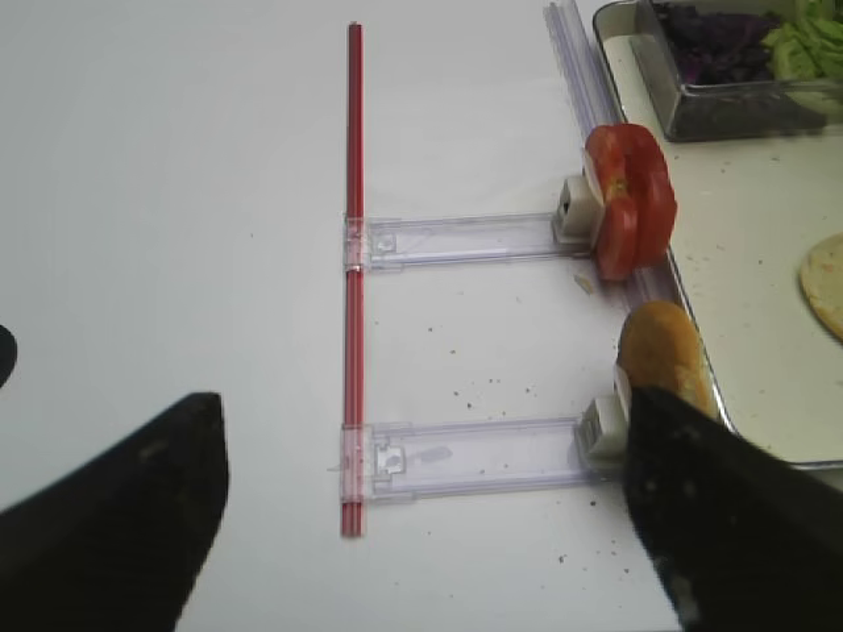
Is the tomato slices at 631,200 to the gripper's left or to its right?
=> right
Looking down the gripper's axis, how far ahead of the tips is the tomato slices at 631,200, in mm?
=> about 229 millimeters
